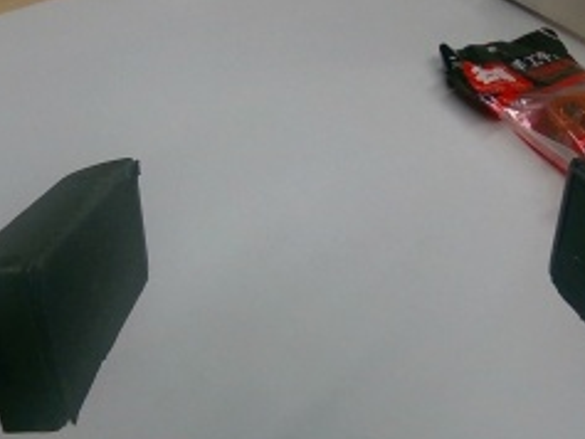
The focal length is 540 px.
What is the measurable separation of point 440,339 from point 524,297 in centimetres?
5.0

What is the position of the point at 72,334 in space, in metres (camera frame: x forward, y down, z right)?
(0.076, 0.016, -0.030)

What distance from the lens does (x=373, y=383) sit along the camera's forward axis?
217 mm

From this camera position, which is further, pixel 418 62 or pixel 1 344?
pixel 418 62

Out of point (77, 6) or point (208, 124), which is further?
point (77, 6)

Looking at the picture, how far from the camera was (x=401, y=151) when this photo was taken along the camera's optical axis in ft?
0.99

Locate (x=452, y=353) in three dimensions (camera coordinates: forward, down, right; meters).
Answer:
(0.227, 0.057, 0.069)

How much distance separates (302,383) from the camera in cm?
21.5

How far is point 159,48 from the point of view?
1.148 feet

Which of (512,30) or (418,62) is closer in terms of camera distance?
(418,62)

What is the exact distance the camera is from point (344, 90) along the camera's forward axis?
0.34m

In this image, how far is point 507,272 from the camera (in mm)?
255

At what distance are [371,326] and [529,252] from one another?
0.09 meters

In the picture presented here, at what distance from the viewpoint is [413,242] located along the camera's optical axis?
0.861ft

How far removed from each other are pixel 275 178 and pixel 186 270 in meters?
0.07

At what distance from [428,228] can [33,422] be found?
22.2 cm

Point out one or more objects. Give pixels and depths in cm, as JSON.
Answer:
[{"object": "small red packet", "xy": [564, 114], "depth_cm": 30.1}]

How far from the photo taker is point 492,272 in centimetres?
25.4
